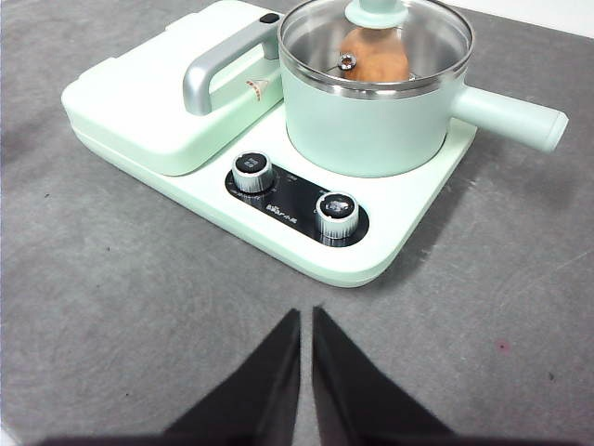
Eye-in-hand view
1. Find the distance between the lid at (376, 32) and the steamer at (371, 122). I need it in mm.
81mm
2. Quick check: how far is pixel (413, 56) from the orange-brown potato at (373, 56) (mm)?
67mm
3. What distance is the orange-brown potato at (373, 56) from the camera at (mm)?
341mm
4. What's the distance to the steamer at (371, 122) from the camera position (mm)?
317mm
5. Please determine how far apart pixel (243, 66) and pixel (481, 64) are. I need it in mm.
346mm
6. Let me know the depth of the lid at (376, 32). I need it in mm.
339mm
7. Please identify which of pixel (481, 64) and pixel (145, 227) is nearest the camera.
pixel (145, 227)
8. What's the straight distance from pixel (145, 227) over to pixel (495, 14) (mm)?
614mm
